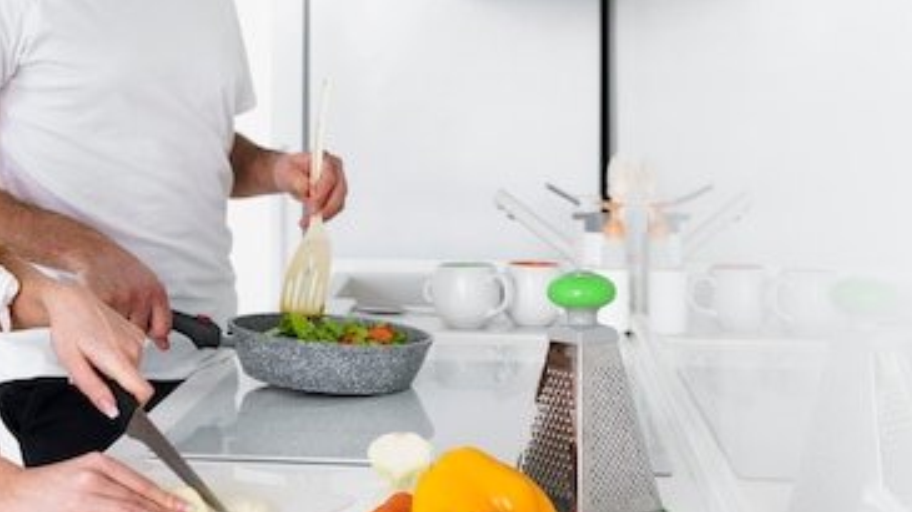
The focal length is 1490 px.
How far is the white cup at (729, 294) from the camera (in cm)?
124.1
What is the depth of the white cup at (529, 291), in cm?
228.3
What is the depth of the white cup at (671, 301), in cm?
195.8
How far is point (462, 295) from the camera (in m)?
2.215
